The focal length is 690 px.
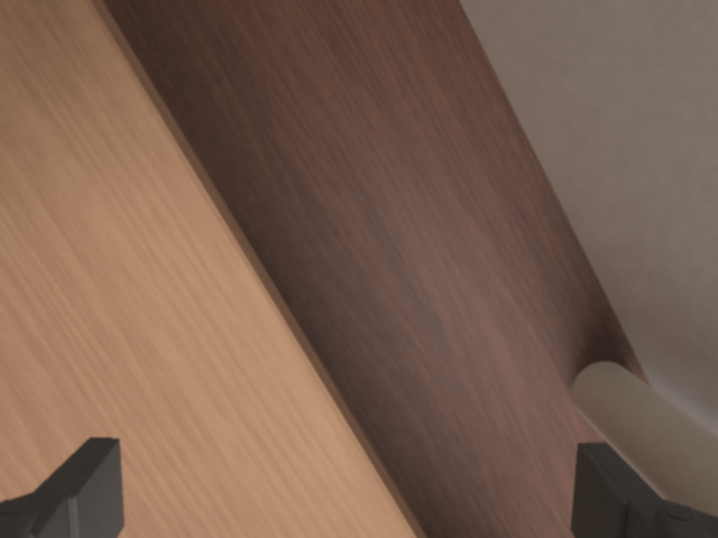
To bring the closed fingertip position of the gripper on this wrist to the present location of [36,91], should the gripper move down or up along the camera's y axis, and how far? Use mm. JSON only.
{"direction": "up", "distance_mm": 120}

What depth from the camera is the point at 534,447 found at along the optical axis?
98.8 cm

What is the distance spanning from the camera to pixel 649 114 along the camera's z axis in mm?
557

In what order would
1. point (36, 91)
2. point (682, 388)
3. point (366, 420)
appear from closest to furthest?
point (36, 91) < point (682, 388) < point (366, 420)

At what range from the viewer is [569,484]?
39.46 inches

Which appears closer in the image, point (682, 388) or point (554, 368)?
point (682, 388)

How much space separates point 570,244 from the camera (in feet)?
3.073

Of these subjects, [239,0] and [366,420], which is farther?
[366,420]

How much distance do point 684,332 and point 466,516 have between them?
0.436 metres

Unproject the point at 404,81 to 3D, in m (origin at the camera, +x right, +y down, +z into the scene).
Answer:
(0.058, -0.241, 0.883)

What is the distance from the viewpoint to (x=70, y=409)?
0.295 m

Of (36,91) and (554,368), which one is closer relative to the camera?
(36,91)

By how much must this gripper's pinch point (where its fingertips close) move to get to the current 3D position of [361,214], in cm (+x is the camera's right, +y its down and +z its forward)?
(0.6, -12.3, 74.9)

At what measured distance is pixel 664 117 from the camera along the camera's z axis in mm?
534

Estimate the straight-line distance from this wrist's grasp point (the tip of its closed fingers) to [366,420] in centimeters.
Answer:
81.9

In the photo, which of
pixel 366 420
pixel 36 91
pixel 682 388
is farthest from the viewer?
pixel 366 420

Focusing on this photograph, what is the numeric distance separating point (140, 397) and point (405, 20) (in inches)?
27.51

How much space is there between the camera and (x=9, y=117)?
0.272m

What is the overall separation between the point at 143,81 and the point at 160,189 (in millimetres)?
45

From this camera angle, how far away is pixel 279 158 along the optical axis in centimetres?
89.2

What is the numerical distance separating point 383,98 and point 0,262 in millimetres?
666

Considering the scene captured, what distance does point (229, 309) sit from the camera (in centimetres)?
29.2

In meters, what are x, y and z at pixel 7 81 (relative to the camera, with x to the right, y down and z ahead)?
(-0.137, -0.073, 0.270)

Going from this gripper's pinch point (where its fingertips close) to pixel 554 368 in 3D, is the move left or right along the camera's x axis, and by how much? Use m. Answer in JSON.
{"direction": "right", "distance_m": 0.277}

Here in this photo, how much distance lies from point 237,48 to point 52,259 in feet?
2.105

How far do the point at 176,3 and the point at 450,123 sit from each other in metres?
0.373

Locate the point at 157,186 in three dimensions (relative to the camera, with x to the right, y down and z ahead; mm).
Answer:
(-82, -34, 280)
